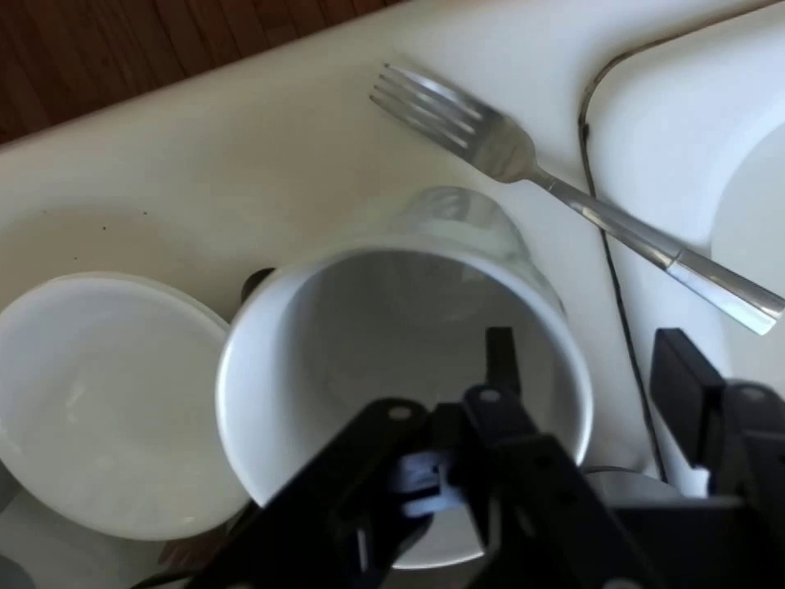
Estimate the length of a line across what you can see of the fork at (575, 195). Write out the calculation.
True size ~ 20.3 cm
Edge pixels: (381, 72), (775, 321)
Size in the image = sqrt((775 - 381)**2 + (321 - 72)**2) = 466 px
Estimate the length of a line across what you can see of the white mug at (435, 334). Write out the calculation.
True size ~ 8.3 cm
Edge pixels: (220, 364), (562, 317)
Size in the image = sqrt((562 - 220)**2 + (364 - 317)**2) = 345 px
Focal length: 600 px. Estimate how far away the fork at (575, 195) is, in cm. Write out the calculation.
Depth = focal length * true size / size in the image = 600 * 20.3 / 466 = 26.1 cm
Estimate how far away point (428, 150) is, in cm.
27.0
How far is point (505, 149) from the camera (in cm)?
26.6
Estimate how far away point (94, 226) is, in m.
0.288
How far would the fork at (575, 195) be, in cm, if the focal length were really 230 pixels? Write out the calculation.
Depth = focal length * true size / size in the image = 230 * 20.3 / 466 = 10.0 cm
